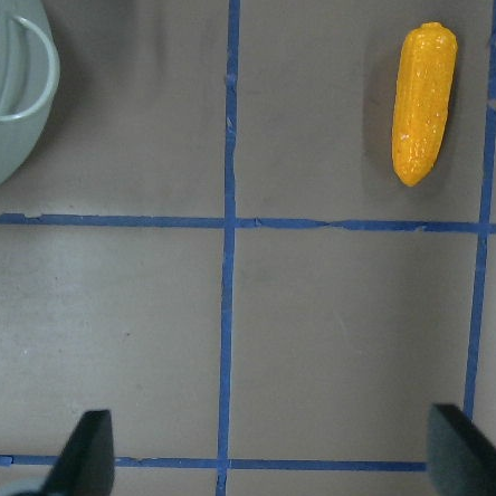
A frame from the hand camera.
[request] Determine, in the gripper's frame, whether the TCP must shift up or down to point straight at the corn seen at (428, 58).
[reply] Up
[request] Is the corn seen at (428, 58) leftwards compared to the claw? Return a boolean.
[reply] False
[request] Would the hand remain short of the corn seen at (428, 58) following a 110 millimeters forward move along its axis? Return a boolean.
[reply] True
